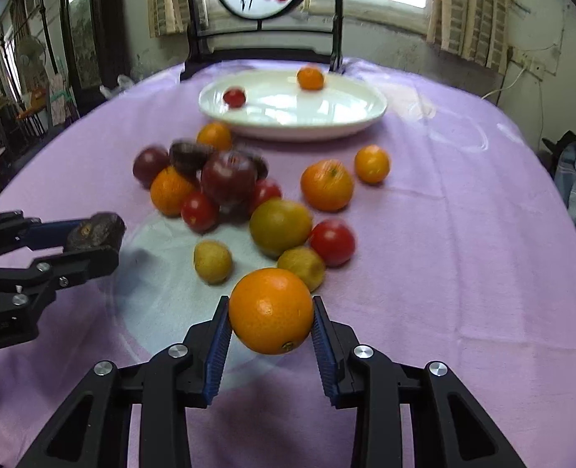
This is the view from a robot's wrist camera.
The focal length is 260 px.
between the spot at pixel 194,335 and the spot at pixel 331,21 which is further from camera
The spot at pixel 331,21.

Is it the spot at pixel 318,377 or the spot at pixel 345,382 that's farther from the camera?
The spot at pixel 318,377.

So how far away from us is the spot at pixel 428,96 in this picture (inches)? No need to be exact. Say it as you would aloud.
Fifteen inches.

I'd like the distance from the camera to the spot at pixel 136,424. Measure in inches. No need to be exact. Say it as you would aloud.
Four inches.

